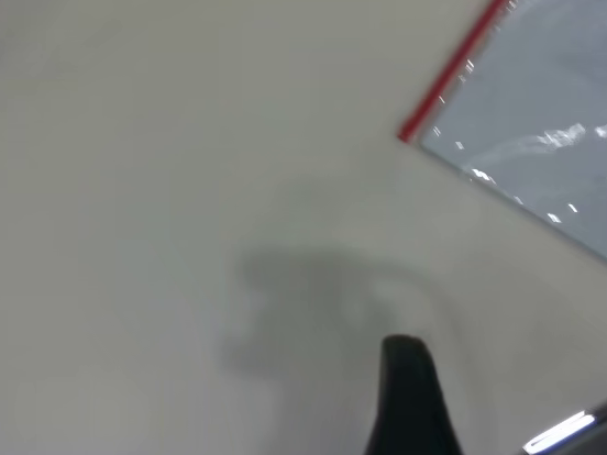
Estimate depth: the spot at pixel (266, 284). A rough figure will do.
22 in or so.
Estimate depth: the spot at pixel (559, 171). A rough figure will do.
22 in or so.
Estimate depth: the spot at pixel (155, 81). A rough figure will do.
22 in or so.
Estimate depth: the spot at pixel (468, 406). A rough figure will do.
21 in or so.
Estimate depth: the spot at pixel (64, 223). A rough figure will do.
22 in or so.
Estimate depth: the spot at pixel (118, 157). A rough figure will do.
22 in or so.
